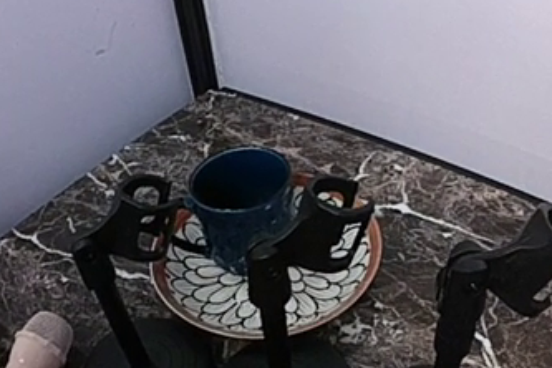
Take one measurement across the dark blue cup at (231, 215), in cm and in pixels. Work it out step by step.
Real size ≈ 10.8 cm
Opposite edges: (212, 258), (263, 148)
Size in the image = sqrt((263 - 212)^2 + (258 - 148)^2) = 121 px
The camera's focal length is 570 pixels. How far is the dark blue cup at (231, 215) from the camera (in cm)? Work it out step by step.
Distance = focal length * real size / size in the image = 570 * 10.8 / 121 = 50.9 cm
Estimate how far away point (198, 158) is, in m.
0.67
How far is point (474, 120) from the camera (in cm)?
57.6
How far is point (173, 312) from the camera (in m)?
0.50
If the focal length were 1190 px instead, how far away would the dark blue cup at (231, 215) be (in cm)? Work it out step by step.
Distance = focal length * real size / size in the image = 1190 * 10.8 / 121 = 106.2 cm
